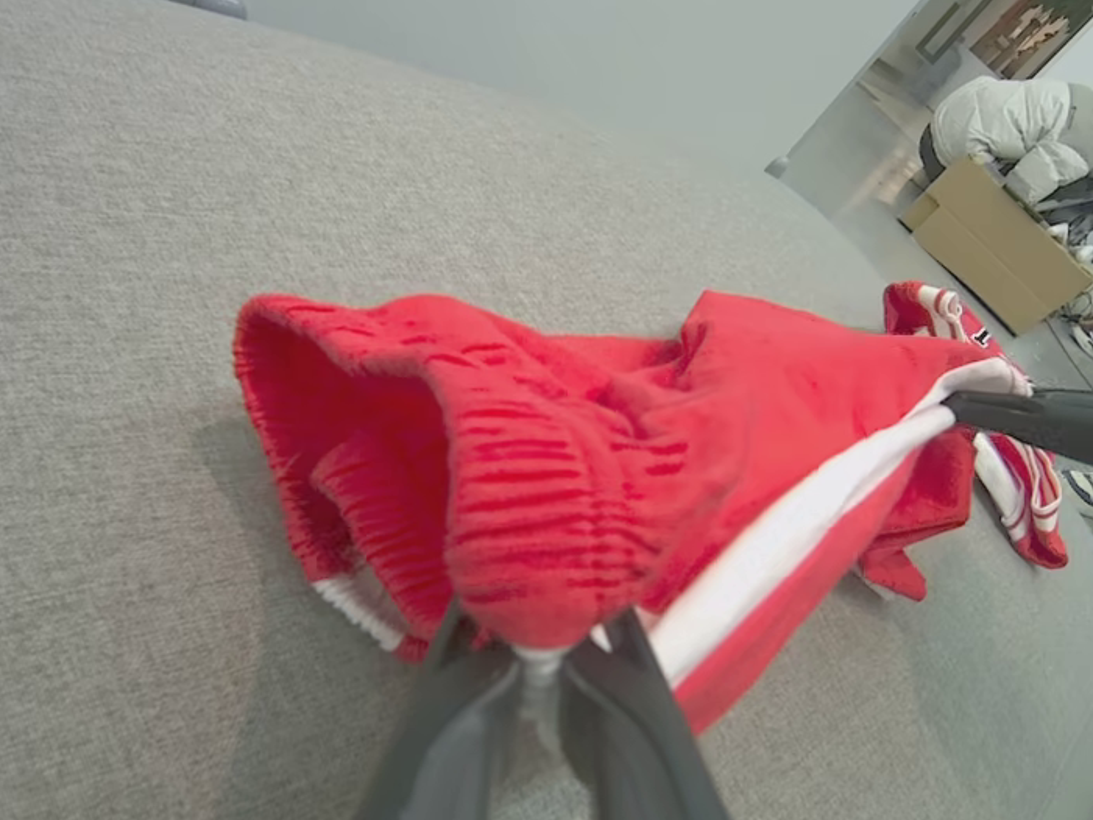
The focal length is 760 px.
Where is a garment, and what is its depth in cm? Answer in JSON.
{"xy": [1039, 123], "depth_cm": 261.6}
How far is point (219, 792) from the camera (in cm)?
14.4
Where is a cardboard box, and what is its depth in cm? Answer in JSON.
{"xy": [976, 229], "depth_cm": 250.8}
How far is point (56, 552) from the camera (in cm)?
15.0
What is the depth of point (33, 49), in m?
0.237
